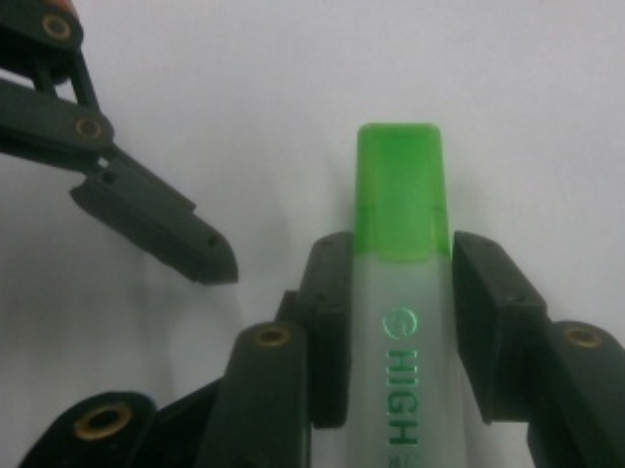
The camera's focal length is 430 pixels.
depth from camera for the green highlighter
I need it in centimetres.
7.4 cm
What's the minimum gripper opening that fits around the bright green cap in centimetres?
1.8 cm
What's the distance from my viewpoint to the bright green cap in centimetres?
9.1 cm
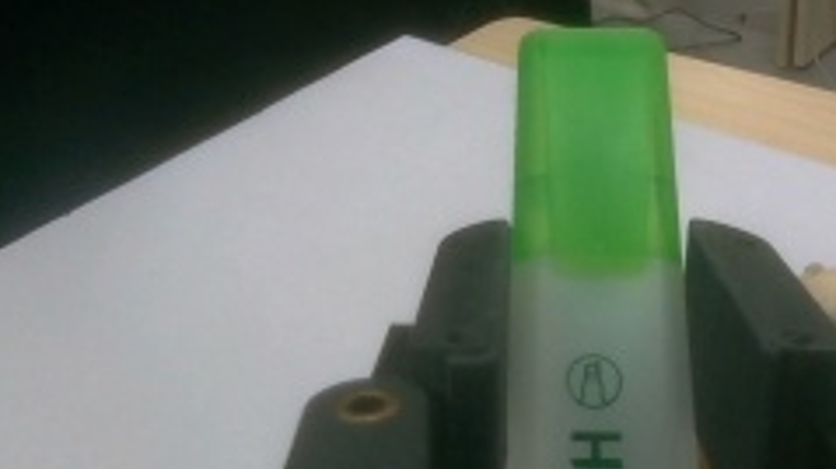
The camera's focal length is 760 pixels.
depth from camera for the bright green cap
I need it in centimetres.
8.8 cm
